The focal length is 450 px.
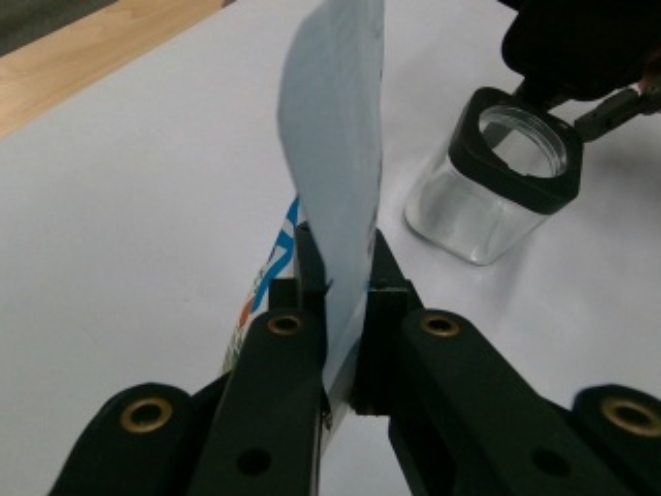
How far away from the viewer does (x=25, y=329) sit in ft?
0.700

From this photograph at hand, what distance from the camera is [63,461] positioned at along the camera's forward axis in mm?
190

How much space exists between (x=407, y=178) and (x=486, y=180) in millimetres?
94

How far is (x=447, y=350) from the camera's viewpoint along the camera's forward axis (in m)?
0.071

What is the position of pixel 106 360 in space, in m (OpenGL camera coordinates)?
(-0.114, -0.057, -0.218)

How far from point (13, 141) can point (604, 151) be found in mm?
484

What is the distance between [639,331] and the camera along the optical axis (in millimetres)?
330

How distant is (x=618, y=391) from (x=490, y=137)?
0.236 meters

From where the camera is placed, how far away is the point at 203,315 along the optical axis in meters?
0.245

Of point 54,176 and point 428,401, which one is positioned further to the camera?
point 54,176

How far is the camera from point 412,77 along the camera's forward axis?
1.375 feet

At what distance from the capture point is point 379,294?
3.32 inches

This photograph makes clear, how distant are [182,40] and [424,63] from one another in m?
0.224

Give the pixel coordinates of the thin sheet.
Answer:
(337, 176)

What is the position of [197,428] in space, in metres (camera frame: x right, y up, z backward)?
(-0.018, -0.025, -0.060)

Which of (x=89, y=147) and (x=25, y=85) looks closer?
(x=89, y=147)

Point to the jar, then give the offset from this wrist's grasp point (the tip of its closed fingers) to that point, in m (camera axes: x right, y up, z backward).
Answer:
(498, 180), offset (0.092, 0.039, -0.143)

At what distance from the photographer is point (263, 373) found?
6.5cm

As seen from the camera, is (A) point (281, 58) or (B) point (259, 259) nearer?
(B) point (259, 259)
